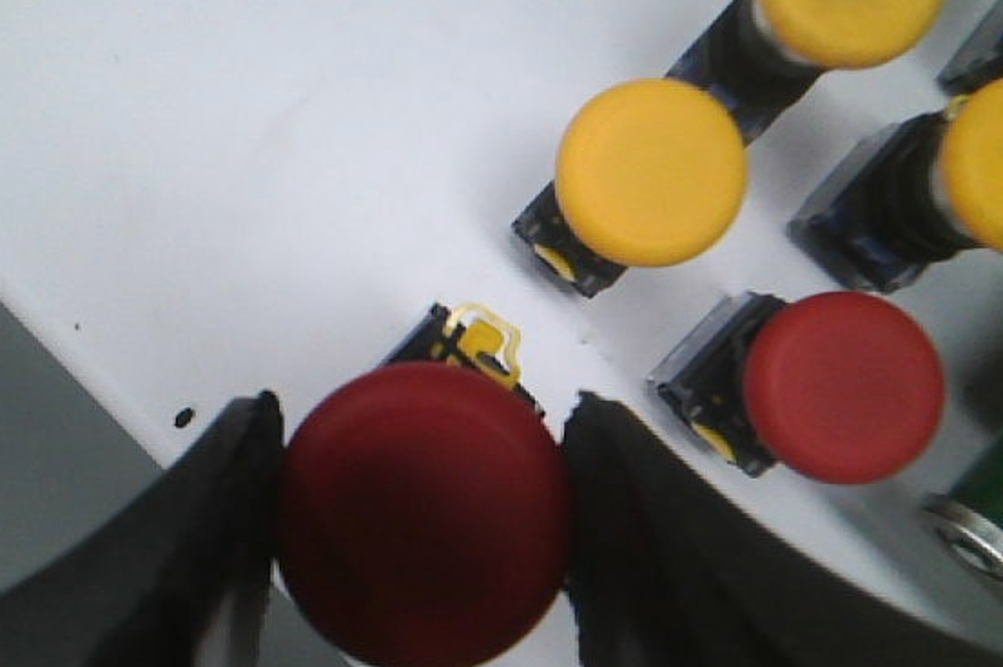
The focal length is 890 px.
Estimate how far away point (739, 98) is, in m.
0.228
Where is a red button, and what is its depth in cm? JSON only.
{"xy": [425, 517], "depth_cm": 11.3}
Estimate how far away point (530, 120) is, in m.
0.259
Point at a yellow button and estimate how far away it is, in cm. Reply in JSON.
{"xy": [650, 169], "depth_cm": 18.0}
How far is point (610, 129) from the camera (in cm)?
18.2
